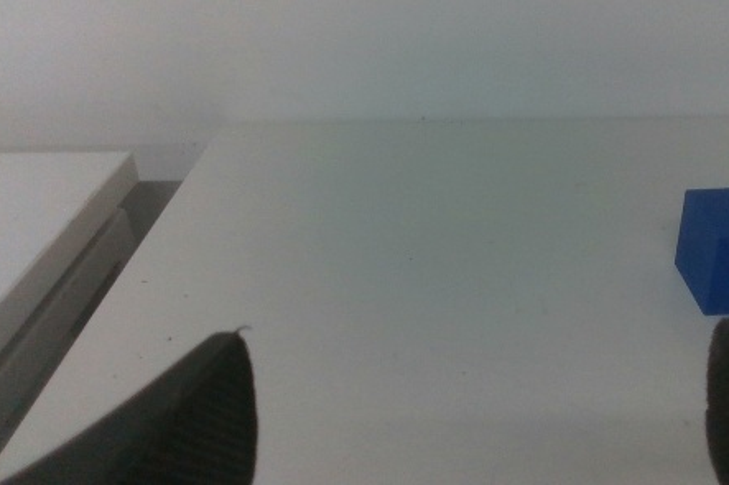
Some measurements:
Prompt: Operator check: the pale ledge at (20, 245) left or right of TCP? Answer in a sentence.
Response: Compared with the jaws, the pale ledge at (20, 245) is off to the left.

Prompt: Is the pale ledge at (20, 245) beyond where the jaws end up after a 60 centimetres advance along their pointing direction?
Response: nope

